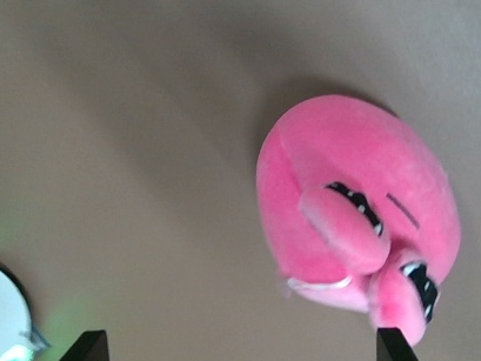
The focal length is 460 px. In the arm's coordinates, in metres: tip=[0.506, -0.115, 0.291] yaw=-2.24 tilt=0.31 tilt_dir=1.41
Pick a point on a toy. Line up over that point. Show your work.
Toy: pixel (360, 216)
Where the gripper would land: (304, 221)
Error right in the image ≈ 0.033 m
Error up in the image ≈ 0.005 m
Image right, in the arm's axes = (cos(yaw), sin(yaw)) = (cos(-2.24), sin(-2.24)) = (-0.620, -0.784)
Image up, in the arm's axes = (-sin(yaw), cos(yaw)) = (0.784, -0.620)
Move = error right * image right + error up * image up = 0.033 * (-0.620, -0.784) + 0.005 * (0.784, -0.620) = (-0.017, -0.029) m
Target = tip + move = (0.506, -0.115) + (-0.017, -0.029) = (0.489, -0.144) m
Length of the move = sqrt((-0.017)^2 + (-0.029)^2) = 0.034 m
Lined up before moving (within 0.02 m)? 0.034 >= 0.02, so no
